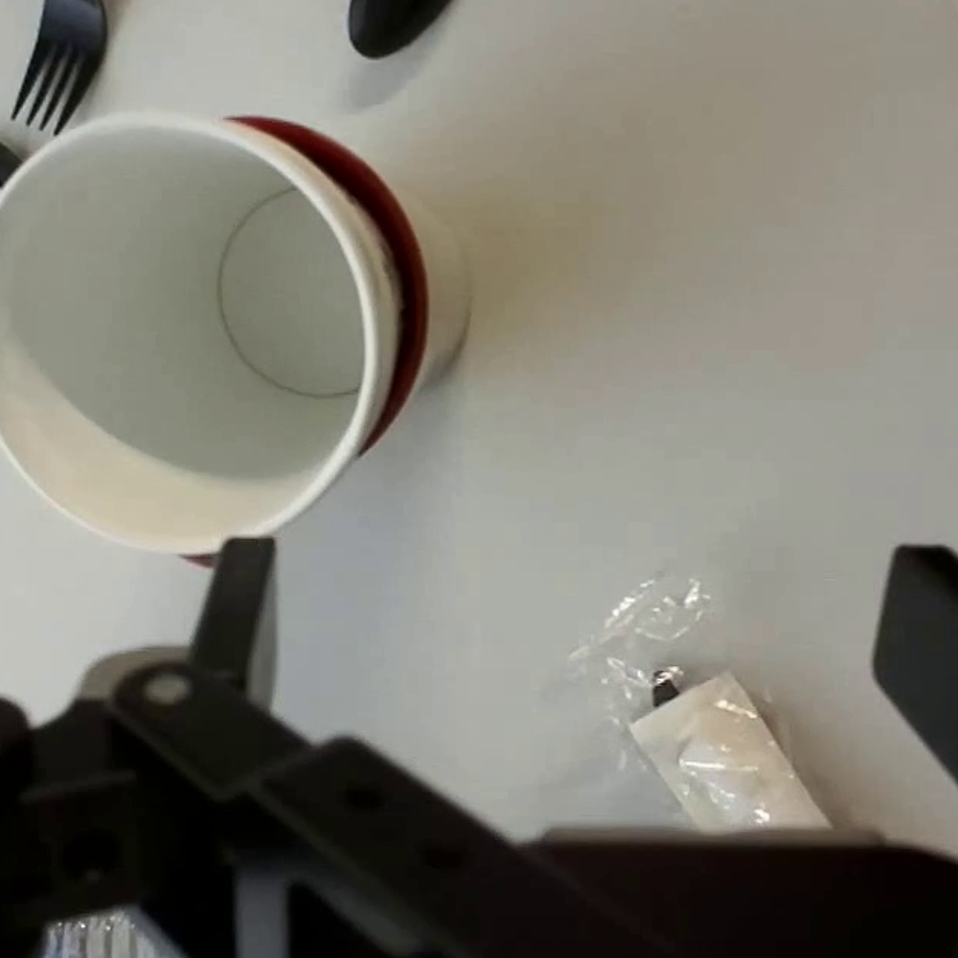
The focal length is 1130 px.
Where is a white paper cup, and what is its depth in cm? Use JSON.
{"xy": [217, 301], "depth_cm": 32.5}
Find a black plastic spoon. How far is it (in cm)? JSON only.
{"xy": [401, 9], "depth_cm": 33.5}
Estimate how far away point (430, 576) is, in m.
0.37
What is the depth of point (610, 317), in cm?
34.5
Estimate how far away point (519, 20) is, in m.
0.34
